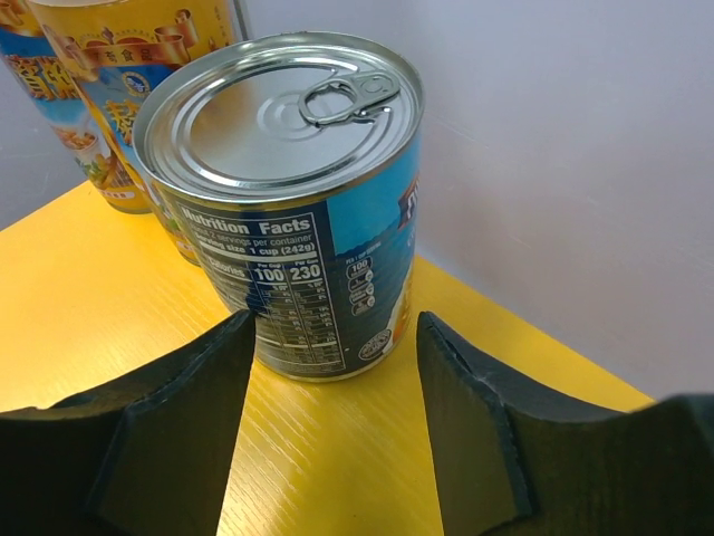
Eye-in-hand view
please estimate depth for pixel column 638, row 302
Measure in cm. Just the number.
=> 41.6
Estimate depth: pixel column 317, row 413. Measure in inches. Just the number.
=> 7.3
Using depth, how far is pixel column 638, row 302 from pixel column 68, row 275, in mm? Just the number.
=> 469
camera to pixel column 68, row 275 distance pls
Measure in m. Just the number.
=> 0.239
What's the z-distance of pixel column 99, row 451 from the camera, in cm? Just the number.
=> 6.1
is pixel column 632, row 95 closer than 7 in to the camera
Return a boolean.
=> False
